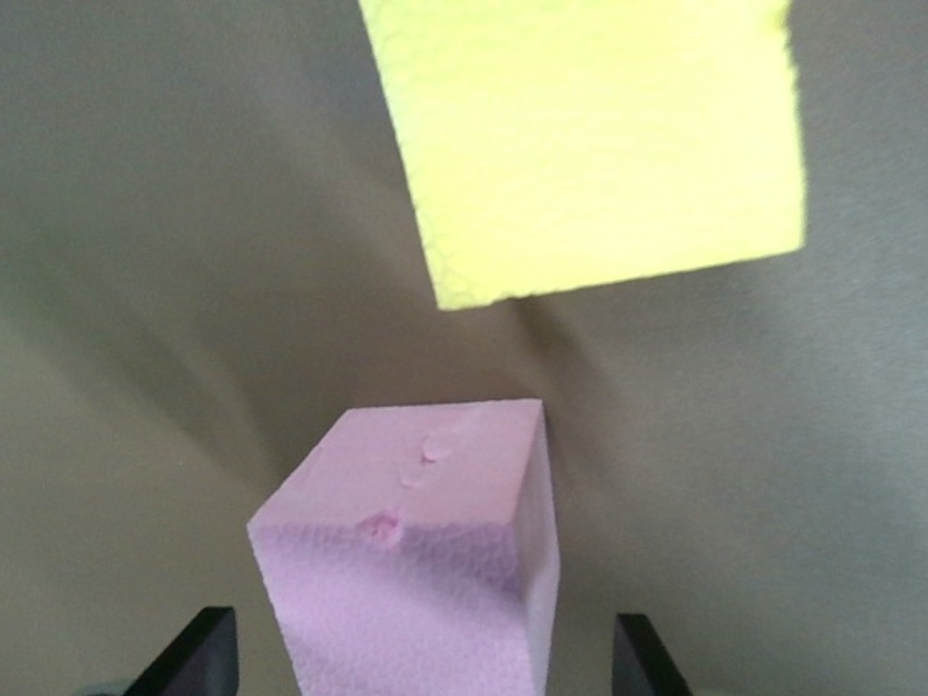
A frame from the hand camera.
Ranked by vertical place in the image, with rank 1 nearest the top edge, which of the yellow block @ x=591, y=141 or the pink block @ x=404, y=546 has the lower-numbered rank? the yellow block
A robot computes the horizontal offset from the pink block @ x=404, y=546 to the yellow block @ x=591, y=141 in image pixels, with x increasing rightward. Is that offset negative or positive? positive
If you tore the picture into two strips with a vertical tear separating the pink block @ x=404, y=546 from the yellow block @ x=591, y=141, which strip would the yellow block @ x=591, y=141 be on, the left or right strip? right
